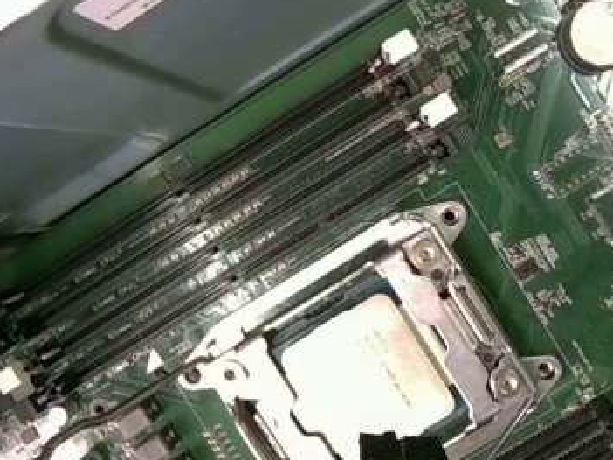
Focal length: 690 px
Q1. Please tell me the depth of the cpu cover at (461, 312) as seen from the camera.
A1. About 204 mm.

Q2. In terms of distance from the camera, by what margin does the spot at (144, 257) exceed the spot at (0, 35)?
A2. The spot at (144, 257) sits 151 mm further back.

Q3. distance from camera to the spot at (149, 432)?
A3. Roughly 224 mm.

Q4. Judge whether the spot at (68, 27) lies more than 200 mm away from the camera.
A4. No

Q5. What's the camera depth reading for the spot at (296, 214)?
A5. About 211 mm from the camera.

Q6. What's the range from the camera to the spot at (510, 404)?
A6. The spot at (510, 404) sits about 207 mm away.

